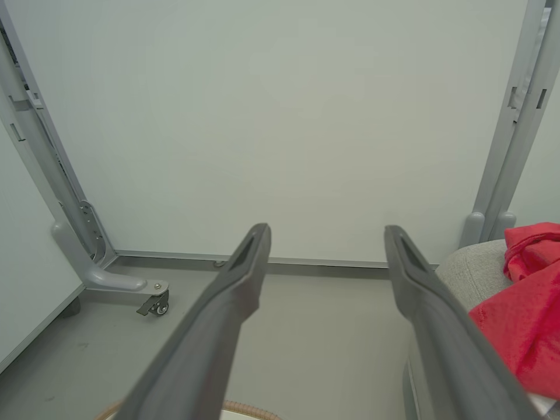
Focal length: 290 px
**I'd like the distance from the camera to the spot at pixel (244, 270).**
Close to 0.089 metres.

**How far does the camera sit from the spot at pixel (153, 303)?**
That's 0.725 metres.

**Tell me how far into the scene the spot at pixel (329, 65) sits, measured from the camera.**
It's roughly 0.520 metres from the lens.

